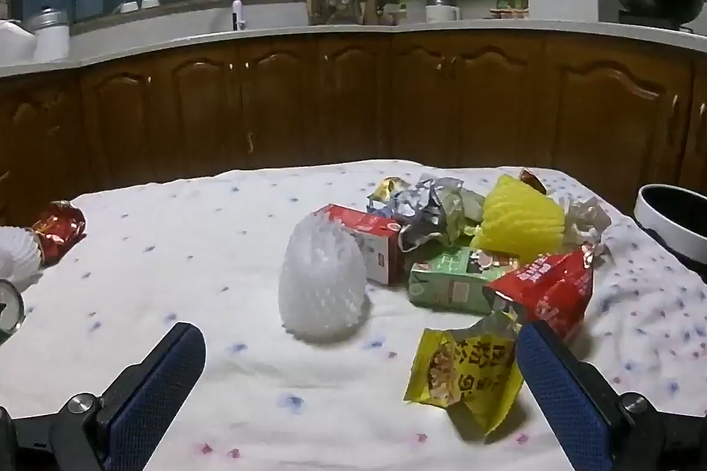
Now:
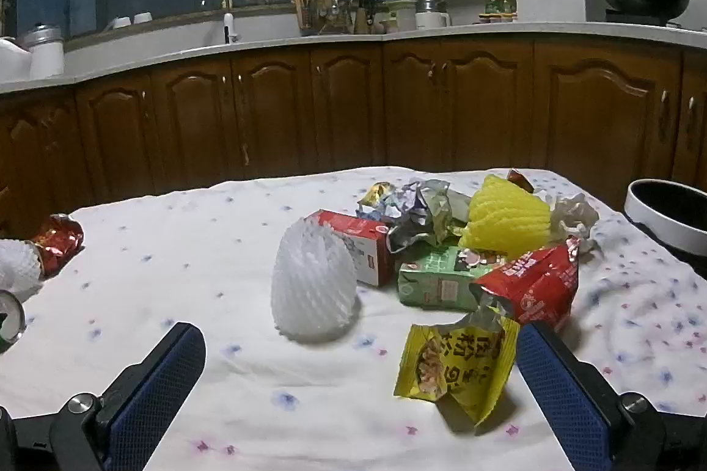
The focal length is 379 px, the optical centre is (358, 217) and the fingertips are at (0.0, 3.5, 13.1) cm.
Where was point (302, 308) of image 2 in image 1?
[311, 306]
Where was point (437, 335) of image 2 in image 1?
[451, 340]
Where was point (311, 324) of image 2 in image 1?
[319, 323]
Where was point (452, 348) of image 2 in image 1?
[468, 356]
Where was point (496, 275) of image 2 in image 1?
[510, 280]
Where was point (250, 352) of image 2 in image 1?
[255, 351]
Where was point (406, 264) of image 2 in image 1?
[418, 263]
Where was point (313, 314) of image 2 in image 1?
[321, 313]
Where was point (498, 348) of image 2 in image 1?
[512, 356]
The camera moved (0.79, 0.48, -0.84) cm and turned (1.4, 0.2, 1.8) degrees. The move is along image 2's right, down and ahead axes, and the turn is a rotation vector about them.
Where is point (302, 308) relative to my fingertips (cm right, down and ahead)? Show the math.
Same point in image 1: (311, 306)
Lens distortion: small
Corrected for the turn = (311, 306) rotated by (-1.4, -0.2, -1.8) degrees = (312, 317)
Parallax in x = 312 − 302 = 10 px
Pixels from centre = 312 − 358 = -46 px
Depth = (focal length × move right − pixels from centre × move ahead) / parallax = (379 × 0.79 − (-46) × (-0.84)) / 10 = (299.41 − 38.64) / 10 = 260.77 / 10 = 26.1 cm
Right of the camera ≈ -4.0 cm
Down from the camera ≈ 6.4 cm
Offset = (right, down, depth) − fingertips = (-4.0, 6.4, 26.1) − (0.0, 3.5, 13.1) = (-4.0, 2.9, 13.0) cm
If I closed now, would that point be between the fingertips? no
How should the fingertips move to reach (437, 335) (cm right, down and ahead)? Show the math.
Same point in image 1: (451, 340)
Lens distortion: too large to triangulate
Depth by eye ≈ 19.7 cm
Right of the camera ≈ 4.3 cm
Down from the camera ≈ 6.4 cm
Offset = (right, down, depth) − fingertips = (4.3, 6.4, 19.7) − (0.0, 3.5, 13.1) = (4.3, 2.9, 6.6) cm
If I closed now, would that point be between the fingertips? no
